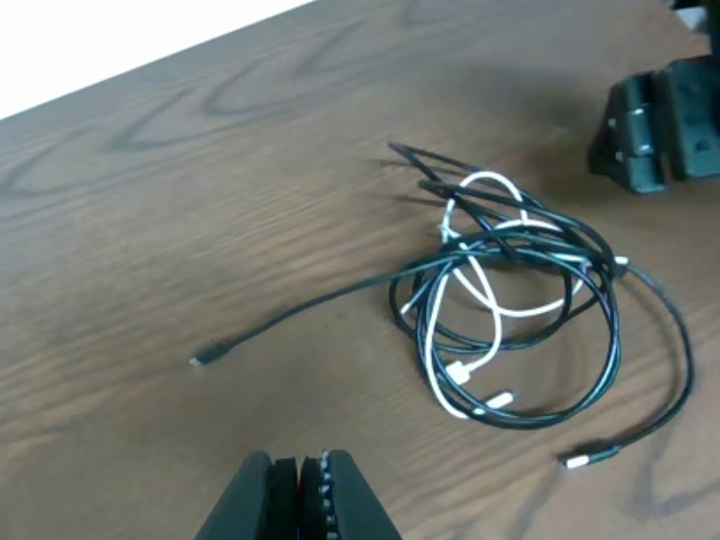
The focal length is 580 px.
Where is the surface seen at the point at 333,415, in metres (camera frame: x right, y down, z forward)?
(-0.019, 0.098, 0.388)

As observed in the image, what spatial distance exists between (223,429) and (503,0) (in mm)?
559

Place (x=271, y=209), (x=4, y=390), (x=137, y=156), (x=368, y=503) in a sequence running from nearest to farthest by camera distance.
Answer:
(x=368, y=503) → (x=4, y=390) → (x=271, y=209) → (x=137, y=156)

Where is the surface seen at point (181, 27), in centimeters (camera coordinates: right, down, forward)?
(-18.9, -25.6, 59.2)

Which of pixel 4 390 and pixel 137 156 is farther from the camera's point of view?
pixel 137 156

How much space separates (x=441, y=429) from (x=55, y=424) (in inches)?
10.36

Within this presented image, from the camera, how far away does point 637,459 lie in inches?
14.97

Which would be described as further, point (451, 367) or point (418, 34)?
point (418, 34)

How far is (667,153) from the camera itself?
0.35 m

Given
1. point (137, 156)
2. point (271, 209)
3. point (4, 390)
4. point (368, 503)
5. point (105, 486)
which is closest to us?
point (368, 503)

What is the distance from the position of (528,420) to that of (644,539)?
0.09 m

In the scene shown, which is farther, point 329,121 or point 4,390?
point 329,121

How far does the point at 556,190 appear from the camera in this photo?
0.51 meters

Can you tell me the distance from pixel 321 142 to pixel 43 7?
28.4 centimetres

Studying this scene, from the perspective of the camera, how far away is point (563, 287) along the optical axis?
0.45 meters

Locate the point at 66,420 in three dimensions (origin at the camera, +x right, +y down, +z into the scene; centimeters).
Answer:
(-20.4, 10.4, 37.6)

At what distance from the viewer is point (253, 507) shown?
7.1 centimetres

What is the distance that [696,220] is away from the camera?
1.613ft

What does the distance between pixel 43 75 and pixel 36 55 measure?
0.02 meters

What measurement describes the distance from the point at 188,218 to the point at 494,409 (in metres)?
0.29

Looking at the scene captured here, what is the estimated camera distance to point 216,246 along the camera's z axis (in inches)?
18.24

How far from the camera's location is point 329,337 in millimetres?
421

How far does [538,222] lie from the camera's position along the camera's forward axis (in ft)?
1.43
